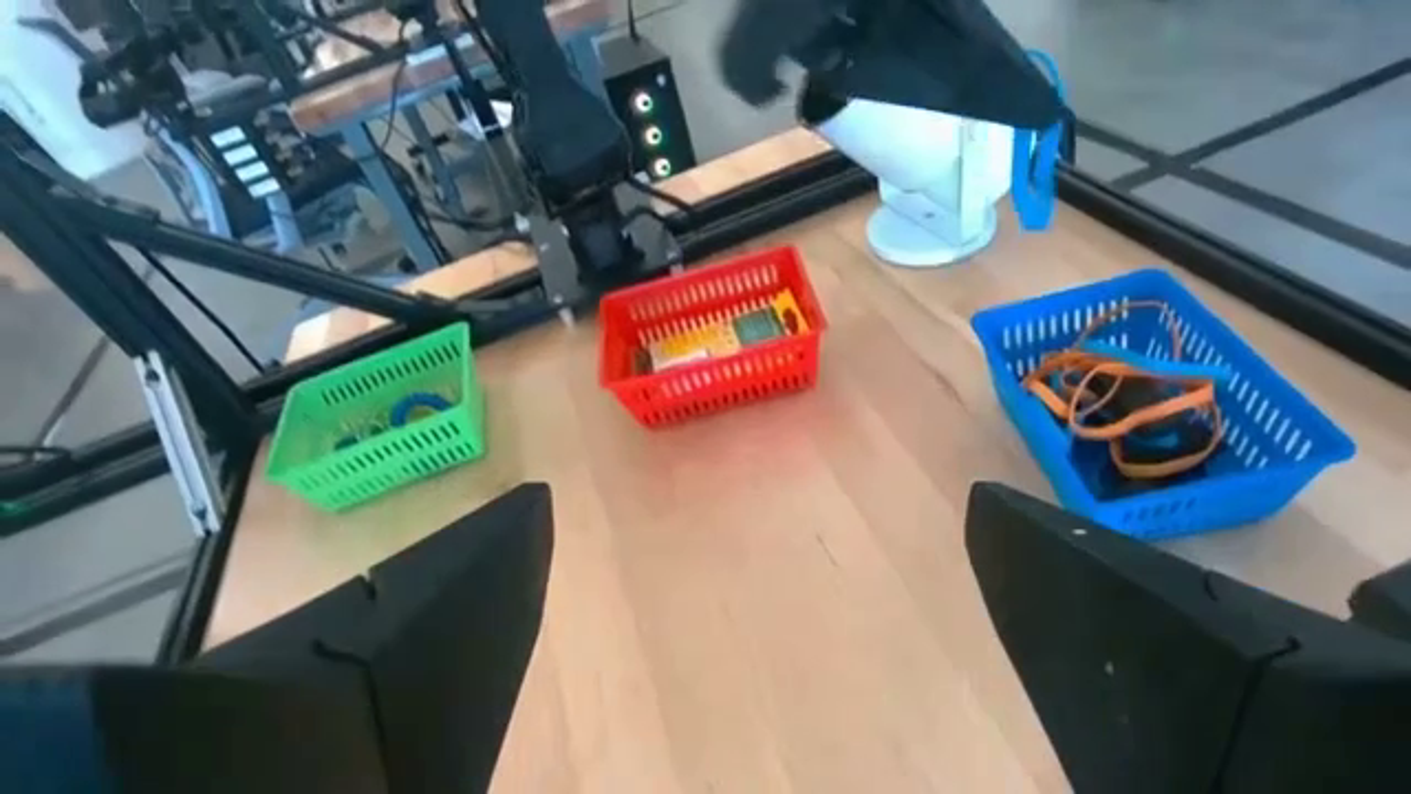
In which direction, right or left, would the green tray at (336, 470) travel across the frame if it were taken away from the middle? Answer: left
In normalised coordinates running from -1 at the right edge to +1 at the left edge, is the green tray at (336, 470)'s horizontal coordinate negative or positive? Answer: positive
